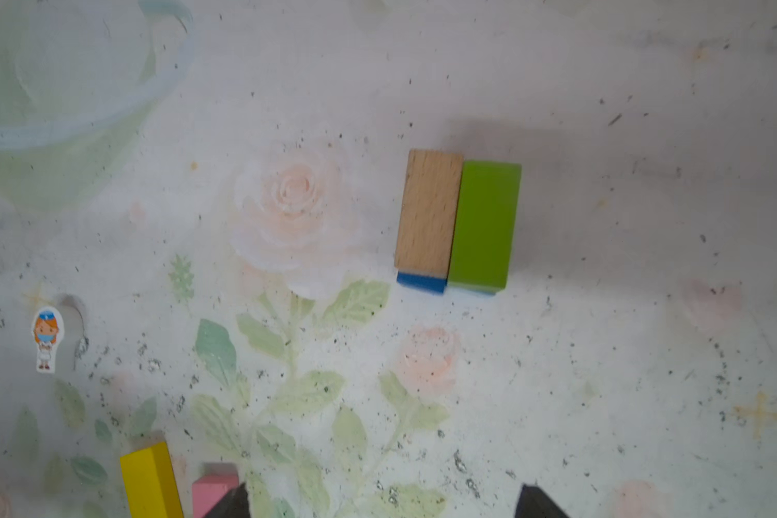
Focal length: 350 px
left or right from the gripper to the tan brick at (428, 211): right
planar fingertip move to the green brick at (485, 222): right 0.05 m, then up 0.04 m
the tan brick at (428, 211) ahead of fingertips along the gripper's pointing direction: 0.12 m
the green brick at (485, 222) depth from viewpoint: 0.18 m
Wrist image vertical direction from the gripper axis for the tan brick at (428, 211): up
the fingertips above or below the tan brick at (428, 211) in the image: below
